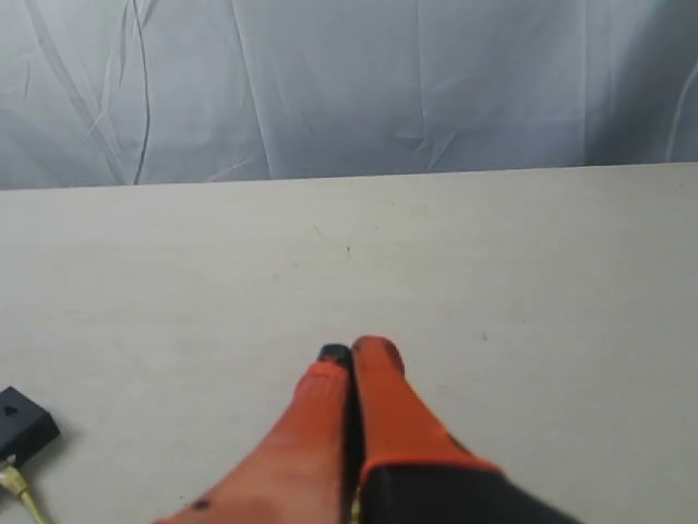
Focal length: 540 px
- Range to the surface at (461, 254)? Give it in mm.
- It's 538 mm away.
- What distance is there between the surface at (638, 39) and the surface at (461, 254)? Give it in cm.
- Straight line: 40.3 cm.
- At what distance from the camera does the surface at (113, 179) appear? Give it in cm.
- Maybe 90.1 cm.
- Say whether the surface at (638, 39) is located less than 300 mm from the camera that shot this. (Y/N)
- N
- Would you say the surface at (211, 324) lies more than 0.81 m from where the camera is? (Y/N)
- N
